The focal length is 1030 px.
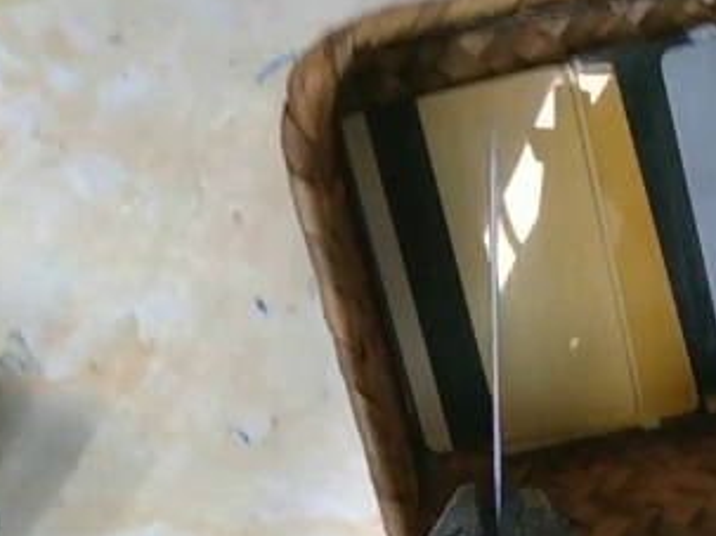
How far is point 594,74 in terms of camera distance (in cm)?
23.2

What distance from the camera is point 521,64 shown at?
0.240 m

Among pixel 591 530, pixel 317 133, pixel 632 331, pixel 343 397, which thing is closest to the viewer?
pixel 317 133

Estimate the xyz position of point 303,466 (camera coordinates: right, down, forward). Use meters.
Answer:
(-0.013, 0.051, 0.266)

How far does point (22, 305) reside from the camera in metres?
0.265

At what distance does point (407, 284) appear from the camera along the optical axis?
24.8 centimetres

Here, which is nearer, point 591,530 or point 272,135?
point 591,530

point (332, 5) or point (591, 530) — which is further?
point (332, 5)

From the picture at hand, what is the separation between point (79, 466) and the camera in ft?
0.888

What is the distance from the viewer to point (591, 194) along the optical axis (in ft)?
0.772

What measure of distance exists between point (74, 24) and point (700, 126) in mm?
145

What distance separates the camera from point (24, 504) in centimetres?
27.3

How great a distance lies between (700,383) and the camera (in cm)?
24.0

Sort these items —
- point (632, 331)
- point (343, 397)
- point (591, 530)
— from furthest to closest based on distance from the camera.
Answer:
point (343, 397), point (632, 331), point (591, 530)

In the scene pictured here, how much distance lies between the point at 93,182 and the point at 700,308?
5.81 inches

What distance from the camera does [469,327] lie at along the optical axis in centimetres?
24.7

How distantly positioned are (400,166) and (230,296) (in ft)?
0.177

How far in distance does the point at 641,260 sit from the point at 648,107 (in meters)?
0.035

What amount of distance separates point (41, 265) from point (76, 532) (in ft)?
0.228

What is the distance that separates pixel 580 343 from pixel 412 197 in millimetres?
53

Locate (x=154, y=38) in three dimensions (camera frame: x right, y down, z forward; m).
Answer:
(-0.045, -0.052, 0.252)

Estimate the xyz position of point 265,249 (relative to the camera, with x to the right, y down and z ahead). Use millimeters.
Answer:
(-21, -4, 258)
